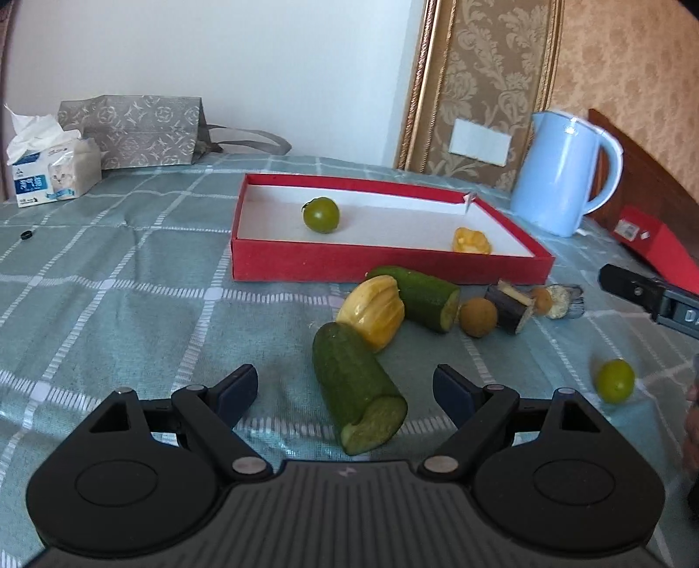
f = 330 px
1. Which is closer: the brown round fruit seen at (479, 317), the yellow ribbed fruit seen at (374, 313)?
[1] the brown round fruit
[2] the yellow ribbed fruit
[2]
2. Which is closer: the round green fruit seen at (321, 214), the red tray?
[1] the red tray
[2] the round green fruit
[1]
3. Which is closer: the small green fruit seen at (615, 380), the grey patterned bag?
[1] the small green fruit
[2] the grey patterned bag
[1]
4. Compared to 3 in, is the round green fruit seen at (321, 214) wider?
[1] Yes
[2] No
[2]
